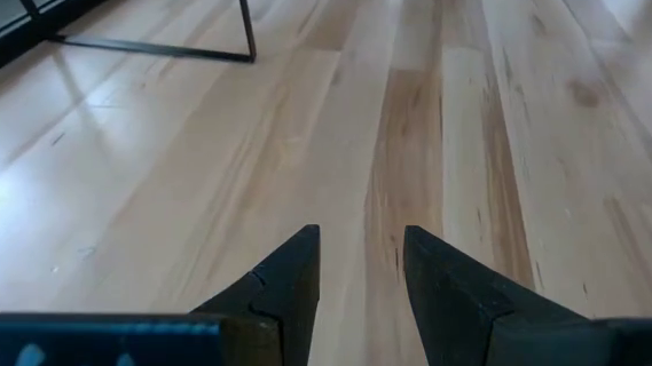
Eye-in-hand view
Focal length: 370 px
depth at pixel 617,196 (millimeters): 215
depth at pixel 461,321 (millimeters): 70
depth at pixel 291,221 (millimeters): 206
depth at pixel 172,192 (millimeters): 220
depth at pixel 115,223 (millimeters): 206
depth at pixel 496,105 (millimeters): 276
